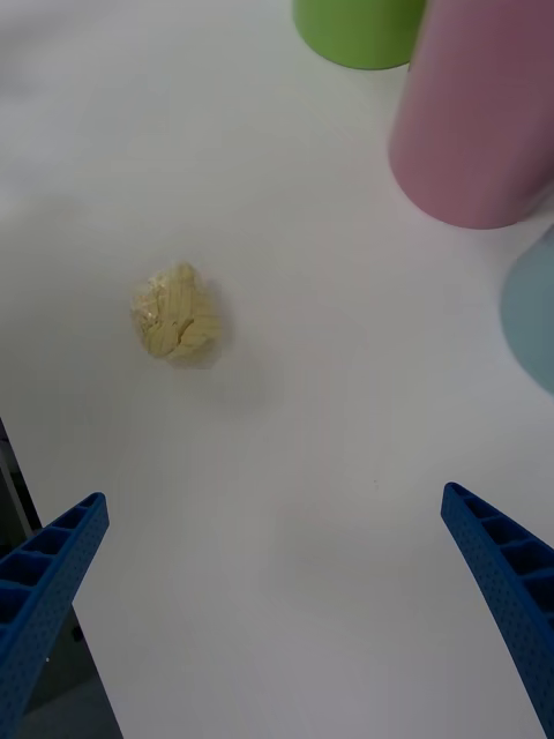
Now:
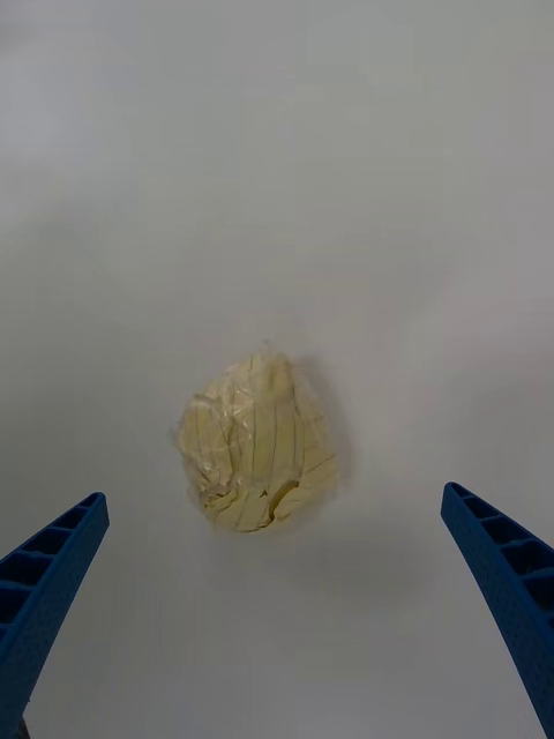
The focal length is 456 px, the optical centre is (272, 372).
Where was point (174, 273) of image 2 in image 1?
[132, 233]
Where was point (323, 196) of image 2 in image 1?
[222, 191]
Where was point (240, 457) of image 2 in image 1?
[162, 305]
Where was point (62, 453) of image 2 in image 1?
[58, 338]
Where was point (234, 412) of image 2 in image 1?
[161, 283]
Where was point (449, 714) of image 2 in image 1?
[285, 471]
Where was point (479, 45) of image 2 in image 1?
[314, 110]
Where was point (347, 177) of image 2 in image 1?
[237, 180]
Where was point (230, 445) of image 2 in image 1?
[157, 298]
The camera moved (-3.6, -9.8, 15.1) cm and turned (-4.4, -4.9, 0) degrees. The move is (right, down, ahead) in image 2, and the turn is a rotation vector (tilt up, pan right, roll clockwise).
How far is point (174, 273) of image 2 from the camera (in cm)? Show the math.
In image 1: (132, 233)
Lens distortion: small
Corrected for the turn = (132, 233) rotated by (4.4, 4.9, 0) degrees = (171, 197)
Disparity in y = 197 - 273 = -76 px
Pixels from centre = 197 - 372 = -175 px
Depth = (focal length × move down - pixels from centre × move ahead) / disparity = (456 × (-9.8) - (-175) × 15.1) / (-76) = (-4468.8 - (-2642.5)) / (-76) = -1826.3 / (-76) = 24.0 cm
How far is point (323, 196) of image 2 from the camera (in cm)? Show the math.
In image 1: (222, 191)
Lens distortion: small
Corrected for the turn = (222, 191) rotated by (4.4, 4.9, 0) degrees = (260, 150)
Disparity in x = 260 - 323 = -63 px
Pixels from centre = 260 - 272 = -12 px
Depth = (focal length × move right - pixels from centre × move ahead) / disparity = (456 × (-3.6) - (-12) × 15.1) / (-63) = (-1641.6 - (-181.2)) / (-63) = -1460.4 / (-63) = 23.2 cm
